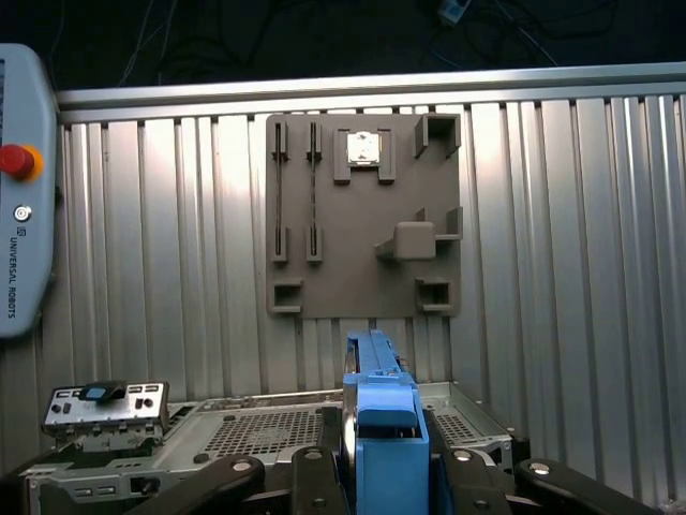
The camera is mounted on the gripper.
Operator: Judging by the image, how wide do you think the grey fixture plate at (363, 214) is? (in cm) Just the number.
Robot: 20.0
Operator: how far away is the teach pendant at (20, 192) from the camera in this shot
(in cm) Just the number.
Robot: 41.7
Operator: Give me the range from the camera to the grey fixture plate at (363, 214). (in cm) Just the number.
Robot: 45.1
Operator: What depth would a depth sensor at the camera report for the ribbed metal table at (557, 214)? (in cm) Just the number.
Robot: 46.2
